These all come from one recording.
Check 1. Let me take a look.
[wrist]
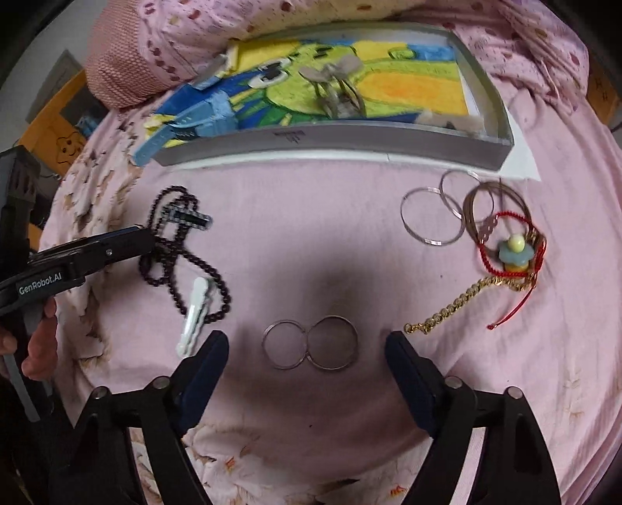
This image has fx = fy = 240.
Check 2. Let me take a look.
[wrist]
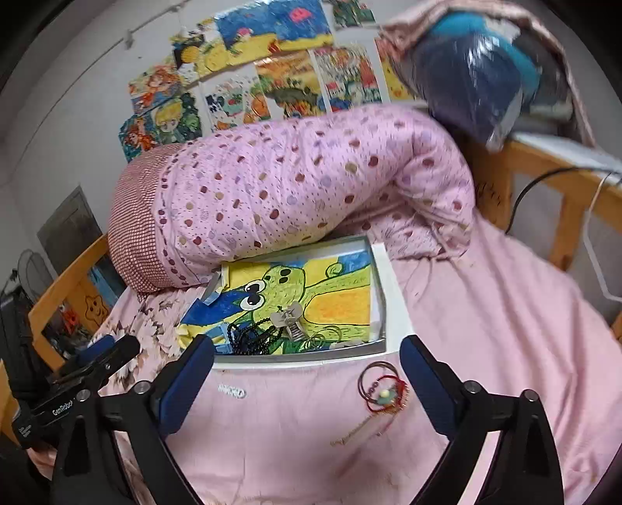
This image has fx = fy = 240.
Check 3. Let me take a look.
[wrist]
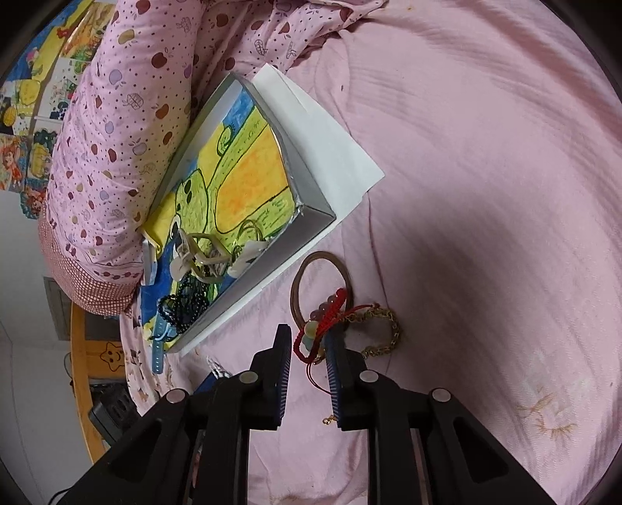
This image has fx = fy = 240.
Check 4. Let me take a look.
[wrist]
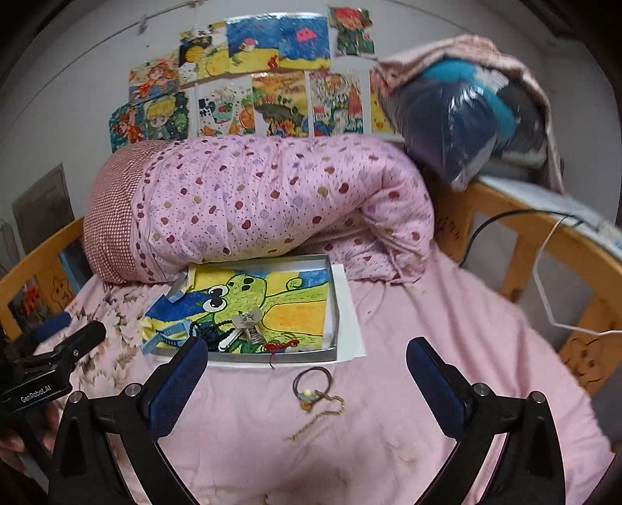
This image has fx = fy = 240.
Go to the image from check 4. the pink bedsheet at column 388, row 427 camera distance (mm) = 229
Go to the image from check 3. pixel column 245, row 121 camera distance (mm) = 227
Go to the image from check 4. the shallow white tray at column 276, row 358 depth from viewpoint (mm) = 331
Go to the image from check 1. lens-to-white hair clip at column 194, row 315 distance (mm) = 147
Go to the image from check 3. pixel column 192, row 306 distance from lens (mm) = 265
